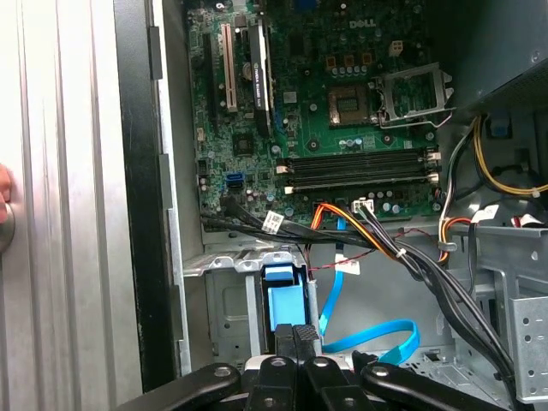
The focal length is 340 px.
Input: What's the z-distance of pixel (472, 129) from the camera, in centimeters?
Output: Approx. 33.1 centimeters.
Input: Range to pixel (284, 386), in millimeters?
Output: Approx. 96 millimeters.
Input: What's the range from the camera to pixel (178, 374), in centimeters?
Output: Approx. 19.7 centimeters.
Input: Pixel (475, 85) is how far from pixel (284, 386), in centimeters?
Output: Approx. 29.6 centimeters.
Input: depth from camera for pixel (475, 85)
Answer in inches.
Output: Approx. 11.2 inches.
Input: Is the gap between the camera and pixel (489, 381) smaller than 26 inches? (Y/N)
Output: Y.
